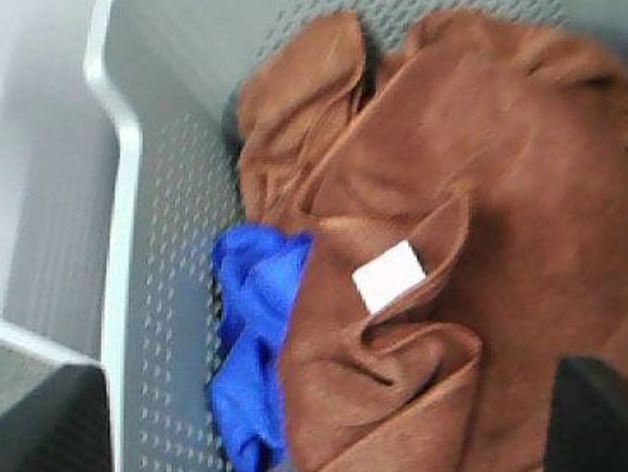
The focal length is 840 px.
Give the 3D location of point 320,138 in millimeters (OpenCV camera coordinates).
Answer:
(3, -56, 479)

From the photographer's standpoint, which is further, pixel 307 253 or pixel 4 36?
pixel 4 36

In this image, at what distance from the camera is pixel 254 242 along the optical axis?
459 mm

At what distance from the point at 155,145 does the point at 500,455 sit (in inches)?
8.54

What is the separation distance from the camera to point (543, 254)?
398 millimetres

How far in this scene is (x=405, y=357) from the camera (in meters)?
0.351

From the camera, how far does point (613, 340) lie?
34.9 centimetres

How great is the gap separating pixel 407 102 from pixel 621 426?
1.237 feet

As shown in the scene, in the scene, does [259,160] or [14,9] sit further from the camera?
[14,9]

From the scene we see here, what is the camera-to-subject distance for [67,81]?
575 mm

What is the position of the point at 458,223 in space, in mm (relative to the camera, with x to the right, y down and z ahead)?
(62, -5, 363)

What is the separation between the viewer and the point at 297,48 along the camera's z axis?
46.6 cm

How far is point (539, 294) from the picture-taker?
15.26 inches

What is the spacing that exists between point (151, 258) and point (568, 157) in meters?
0.203

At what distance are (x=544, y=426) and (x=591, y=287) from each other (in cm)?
7.5

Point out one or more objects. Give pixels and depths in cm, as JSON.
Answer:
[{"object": "blue cloth", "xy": [253, 342], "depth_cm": 43.1}, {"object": "brown towel", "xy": [501, 256], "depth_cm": 40.5}, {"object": "grey basket", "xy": [150, 342], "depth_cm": 38.1}]

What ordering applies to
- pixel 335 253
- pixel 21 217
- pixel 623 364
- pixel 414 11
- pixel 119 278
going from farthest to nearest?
pixel 21 217
pixel 414 11
pixel 335 253
pixel 119 278
pixel 623 364

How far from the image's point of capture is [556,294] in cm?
38.5
